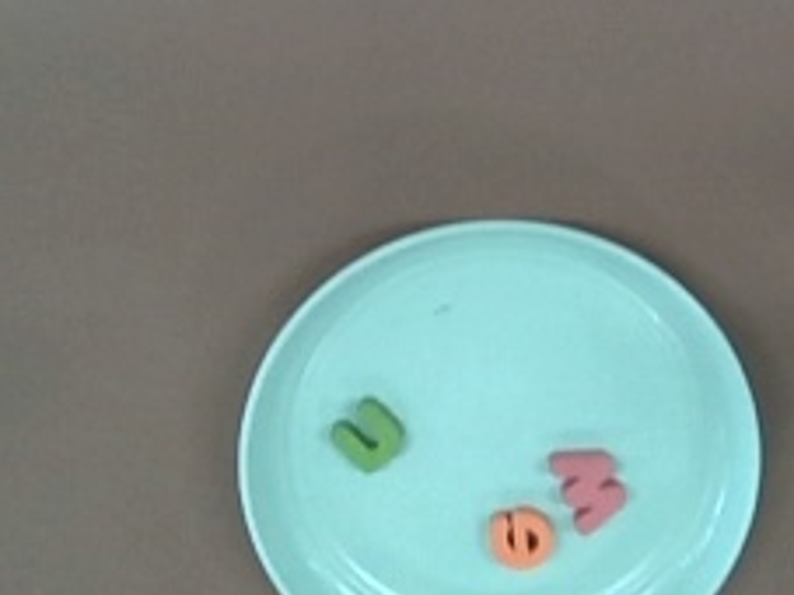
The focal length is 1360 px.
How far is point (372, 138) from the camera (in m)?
0.51
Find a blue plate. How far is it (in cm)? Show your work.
Pixel: (522, 341)
Endpoints: (239, 460), (757, 460)
Span in pixels = 757 - 239 = 518 px
True span: about 19.7 cm
Depth = focal length * true span / span in pixels = 1360 * 19.7 / 518 = 51.7 cm
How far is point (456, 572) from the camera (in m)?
0.54
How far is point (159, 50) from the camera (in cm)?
50.1
